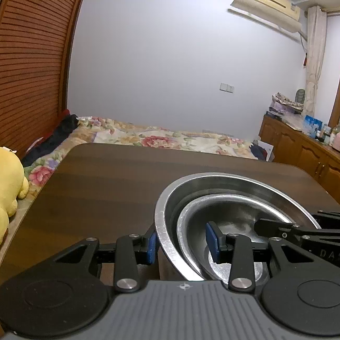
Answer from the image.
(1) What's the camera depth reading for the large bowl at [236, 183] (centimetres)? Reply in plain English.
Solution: About 21.2 centimeters.
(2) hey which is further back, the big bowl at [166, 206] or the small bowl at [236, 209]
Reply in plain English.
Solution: The small bowl is the farther one.
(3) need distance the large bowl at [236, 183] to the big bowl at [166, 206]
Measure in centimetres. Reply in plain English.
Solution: About 9.8 centimeters.
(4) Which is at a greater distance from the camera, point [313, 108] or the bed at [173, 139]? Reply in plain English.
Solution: Point [313, 108] is deeper.
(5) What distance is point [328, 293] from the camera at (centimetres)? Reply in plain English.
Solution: Point [328, 293] sits about 3.8 centimeters away.
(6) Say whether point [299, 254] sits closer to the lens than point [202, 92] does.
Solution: yes
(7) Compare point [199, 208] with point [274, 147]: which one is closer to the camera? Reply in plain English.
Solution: point [199, 208]
